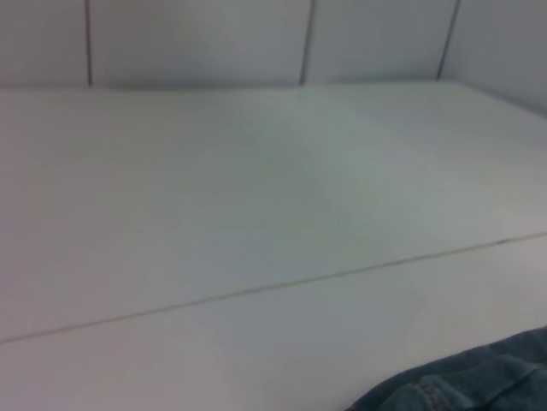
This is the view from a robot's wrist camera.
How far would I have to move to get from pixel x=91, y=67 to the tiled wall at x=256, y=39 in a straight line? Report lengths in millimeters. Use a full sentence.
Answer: The tiled wall at x=256, y=39 lies at a distance from pixel x=91, y=67 of about 294 millimeters.
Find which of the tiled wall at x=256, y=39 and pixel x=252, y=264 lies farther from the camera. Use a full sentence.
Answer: Of the tiled wall at x=256, y=39 and pixel x=252, y=264, the one sitting further away is the tiled wall at x=256, y=39.
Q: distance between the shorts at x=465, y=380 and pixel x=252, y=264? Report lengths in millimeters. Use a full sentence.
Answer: As the crow flies, the shorts at x=465, y=380 to pixel x=252, y=264 is 193 millimeters.
